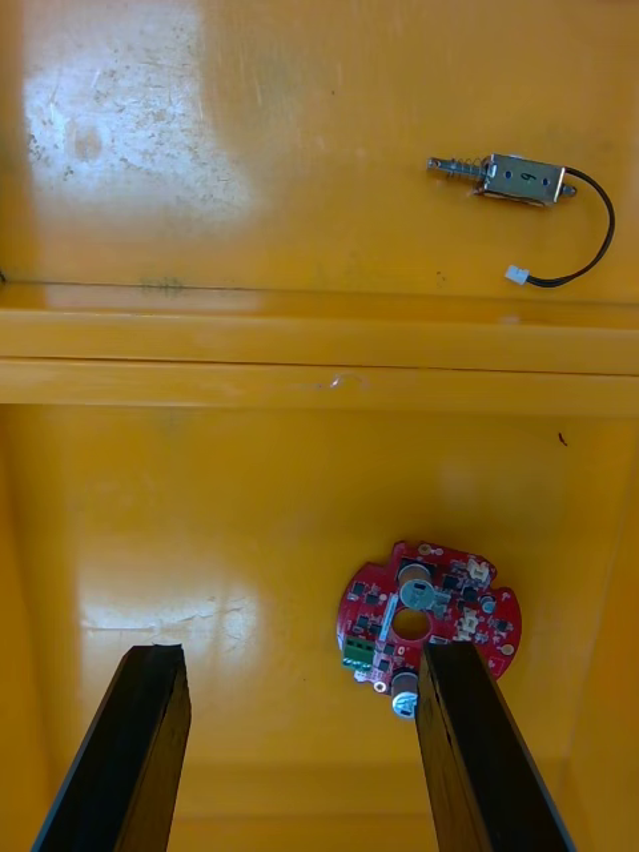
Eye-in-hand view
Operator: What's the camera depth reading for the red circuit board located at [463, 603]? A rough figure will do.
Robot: 257 mm
